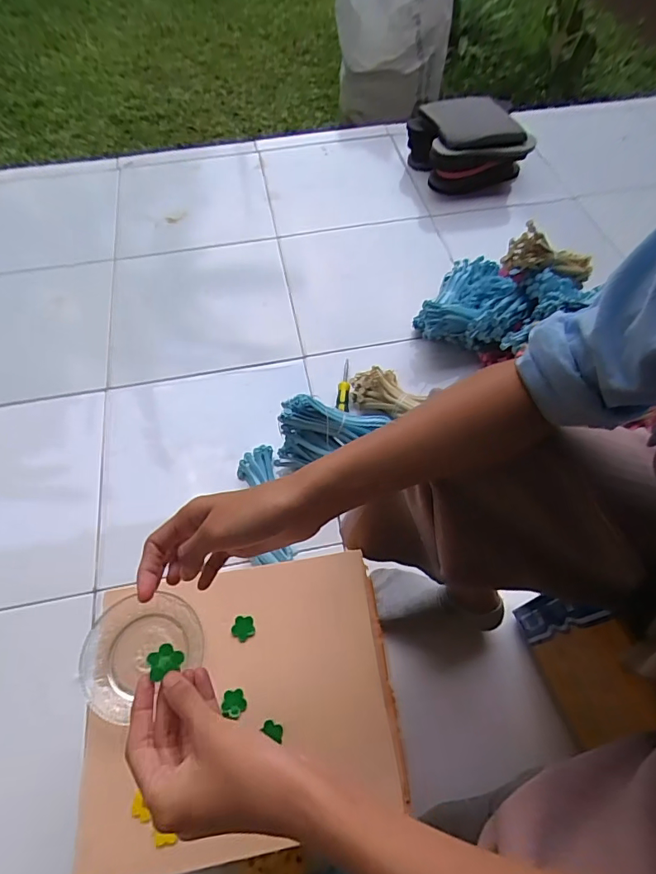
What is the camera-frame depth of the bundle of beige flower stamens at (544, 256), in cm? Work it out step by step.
Edge pixels: (511, 239), (582, 283)
Physical span across the line of sight ≈ 15.2 cm
Span in the image = √((582 − 511)² + (283 − 239)²) = 84 px
Focal length ≈ 470 px
Distance = focal length × physical span / span in the image = 470 × 15.2 / 84 = 85.0 cm
